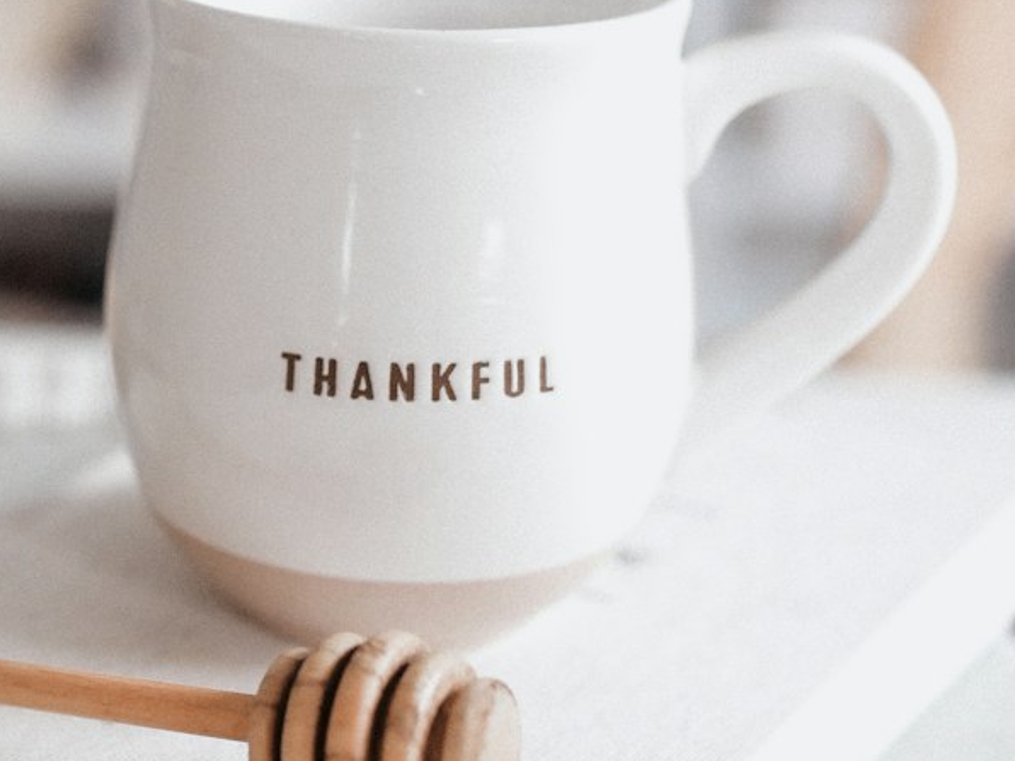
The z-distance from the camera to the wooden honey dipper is 0.488 meters.
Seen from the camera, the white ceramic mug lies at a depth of 0.526 meters.
